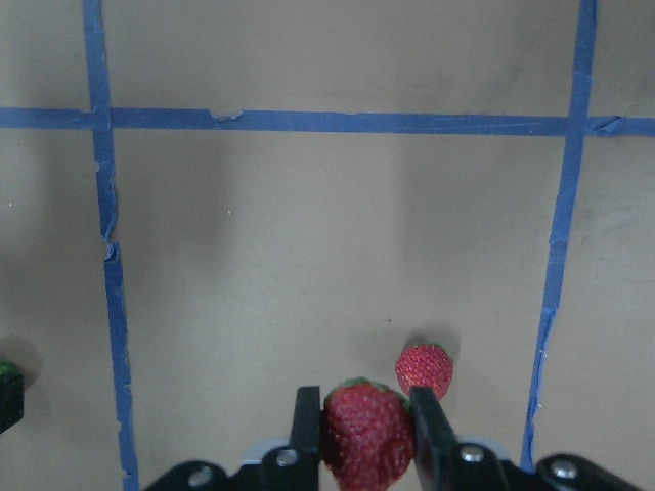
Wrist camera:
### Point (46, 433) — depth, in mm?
About 275mm

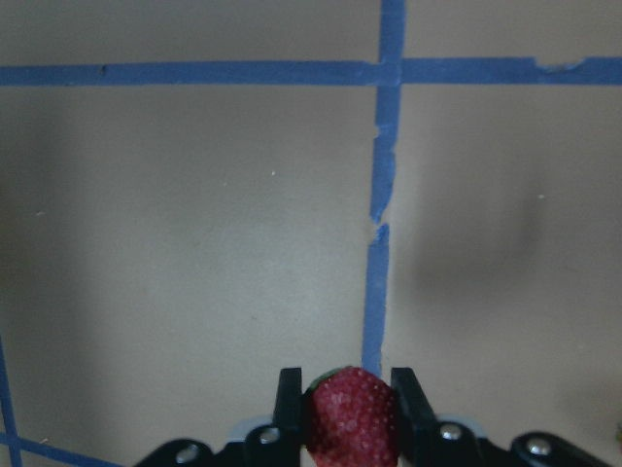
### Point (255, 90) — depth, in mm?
About 200mm

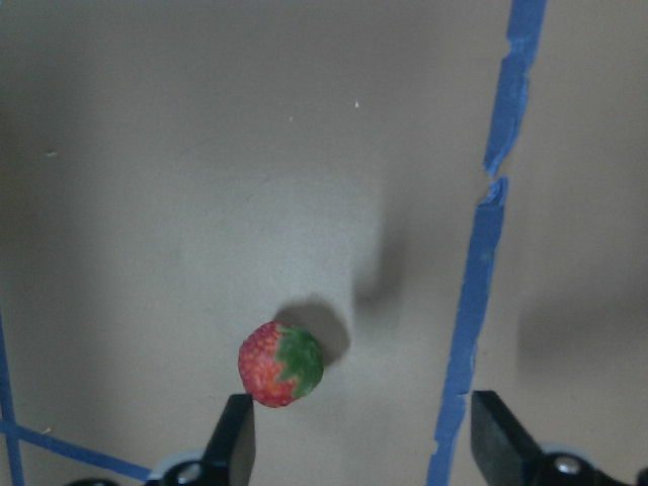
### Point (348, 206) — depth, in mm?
About 176mm

